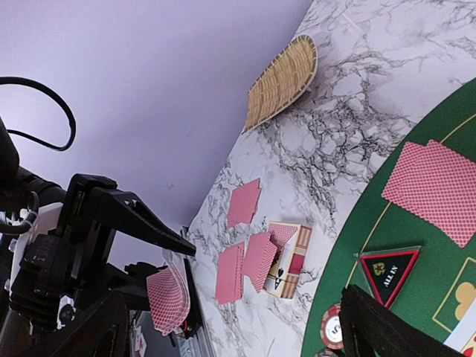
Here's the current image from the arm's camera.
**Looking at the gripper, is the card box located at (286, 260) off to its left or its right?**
right

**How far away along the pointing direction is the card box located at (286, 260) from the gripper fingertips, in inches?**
5.9 in

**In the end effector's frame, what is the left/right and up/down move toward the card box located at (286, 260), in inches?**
2.5 in right / 4.9 in down

